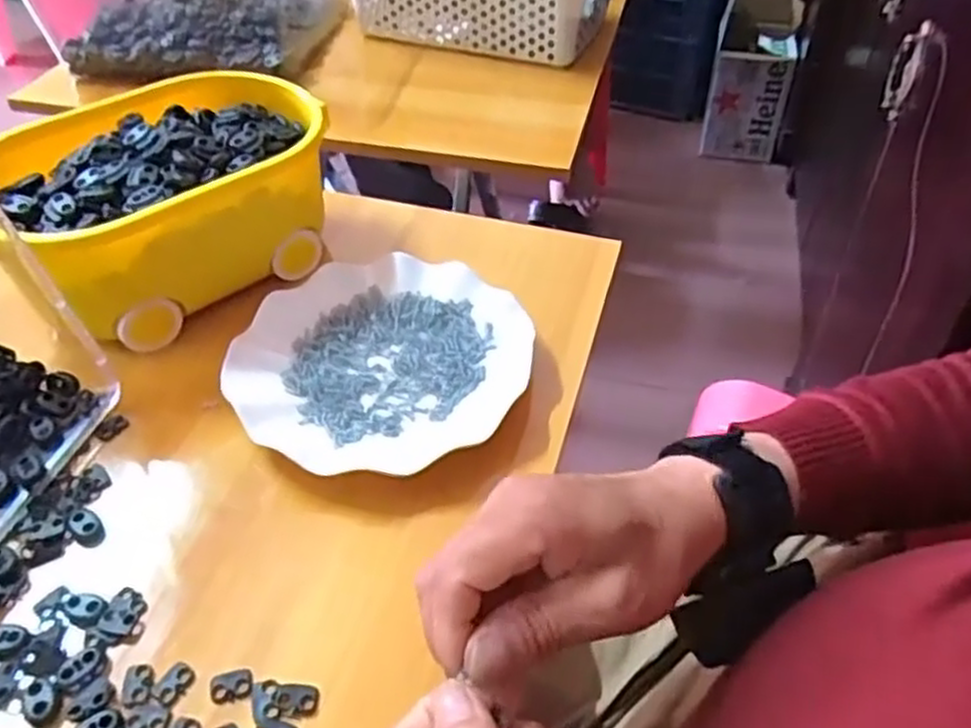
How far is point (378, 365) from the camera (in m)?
0.47
